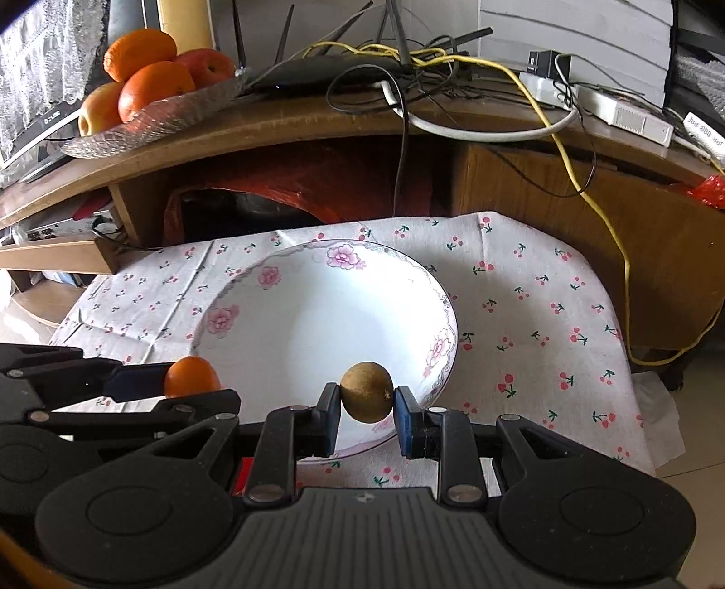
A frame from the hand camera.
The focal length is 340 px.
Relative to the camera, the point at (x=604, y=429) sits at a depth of 176mm.
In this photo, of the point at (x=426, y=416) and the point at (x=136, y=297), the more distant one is the point at (x=136, y=297).
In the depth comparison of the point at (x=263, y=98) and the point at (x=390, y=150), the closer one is the point at (x=263, y=98).
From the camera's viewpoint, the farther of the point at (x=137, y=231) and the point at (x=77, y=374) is the point at (x=137, y=231).
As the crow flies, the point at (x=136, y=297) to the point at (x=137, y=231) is 112mm.
